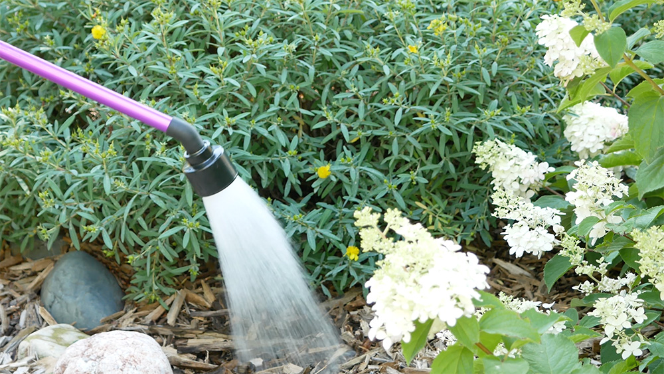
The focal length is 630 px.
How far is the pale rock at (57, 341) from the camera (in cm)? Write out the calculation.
Endpoints: (18, 349), (88, 335)
True size ≈ 28.2 cm
Size in the image = sqrt((88 - 18)^2 + (349 - 335)^2) = 71 px
Depth = focal length * true size / size in the image = 630 * 28.2 / 71 = 250.2 cm
